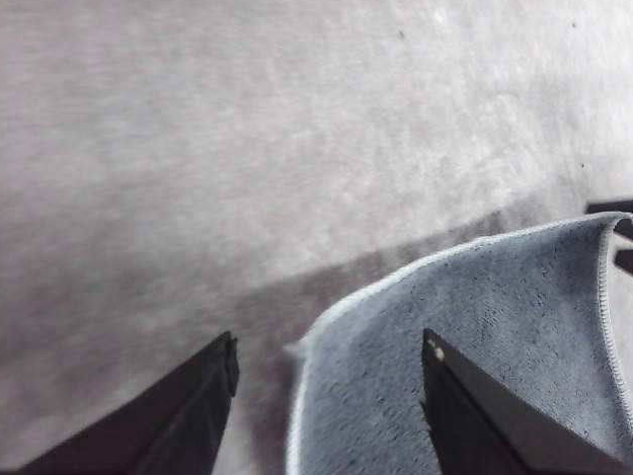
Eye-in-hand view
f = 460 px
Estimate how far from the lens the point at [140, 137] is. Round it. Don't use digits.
fifteen centimetres

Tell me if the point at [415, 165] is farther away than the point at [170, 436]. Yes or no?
yes

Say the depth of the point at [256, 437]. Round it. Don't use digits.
fifteen centimetres

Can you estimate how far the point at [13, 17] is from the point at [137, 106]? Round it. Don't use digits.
four centimetres

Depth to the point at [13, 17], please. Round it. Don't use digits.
thirteen centimetres

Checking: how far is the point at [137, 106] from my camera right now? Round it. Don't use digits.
fifteen centimetres

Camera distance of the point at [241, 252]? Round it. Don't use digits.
sixteen centimetres

